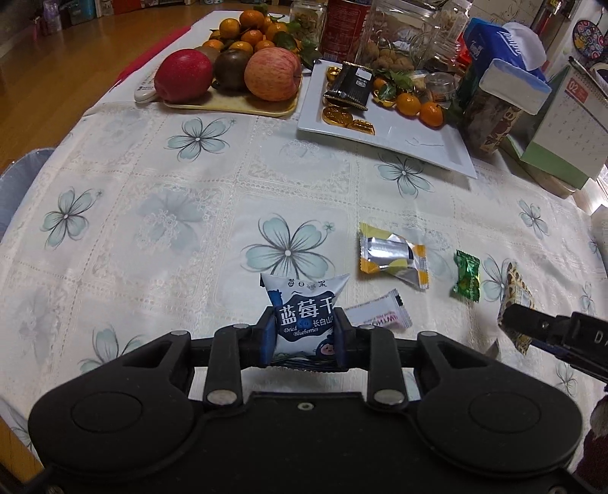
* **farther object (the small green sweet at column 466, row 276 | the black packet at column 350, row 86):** the black packet
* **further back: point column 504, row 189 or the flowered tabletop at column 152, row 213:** point column 504, row 189
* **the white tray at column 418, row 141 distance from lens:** 37 centimetres
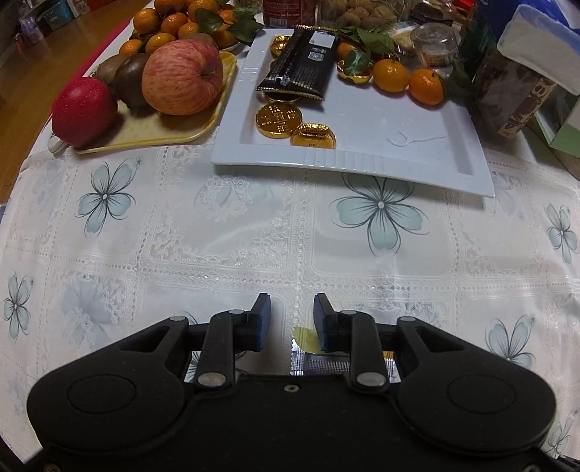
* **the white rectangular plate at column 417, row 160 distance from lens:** 22 centimetres
